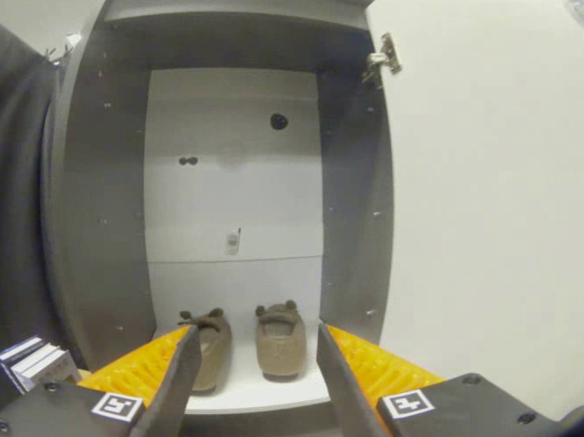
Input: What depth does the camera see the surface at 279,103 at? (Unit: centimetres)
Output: Looking through the camera, the surface at 279,103 is about 55.1 centimetres away.
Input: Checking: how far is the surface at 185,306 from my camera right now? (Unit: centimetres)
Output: The range from the camera to the surface at 185,306 is 53.1 centimetres.
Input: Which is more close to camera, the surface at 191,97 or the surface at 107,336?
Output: Of the surface at 107,336 and the surface at 191,97, the one nearer the lens is the surface at 107,336.
